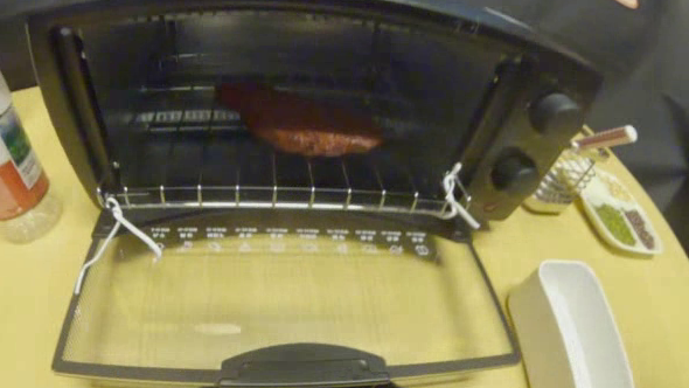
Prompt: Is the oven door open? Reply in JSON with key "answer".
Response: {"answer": "yes"}

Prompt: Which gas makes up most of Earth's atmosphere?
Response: Nitrogen

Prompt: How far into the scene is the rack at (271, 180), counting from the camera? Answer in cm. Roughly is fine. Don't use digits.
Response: twenty-six centimetres

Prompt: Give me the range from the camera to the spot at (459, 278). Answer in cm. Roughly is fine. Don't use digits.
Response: twenty-seven centimetres

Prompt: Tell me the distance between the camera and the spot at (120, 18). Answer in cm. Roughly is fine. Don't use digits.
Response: fourteen centimetres

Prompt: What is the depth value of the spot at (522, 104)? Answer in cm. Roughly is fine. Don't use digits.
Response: twenty-two centimetres

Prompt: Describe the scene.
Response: A black toaster oven stands open on a yellow surface, with a reddish-brown item resting on the wire rack inside. White ties are fastened at both ends of the rack's front. Around it are a clear bottle with a red label, a white rectangular container and a small divided dish with colourful contents.

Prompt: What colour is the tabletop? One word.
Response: Yellow

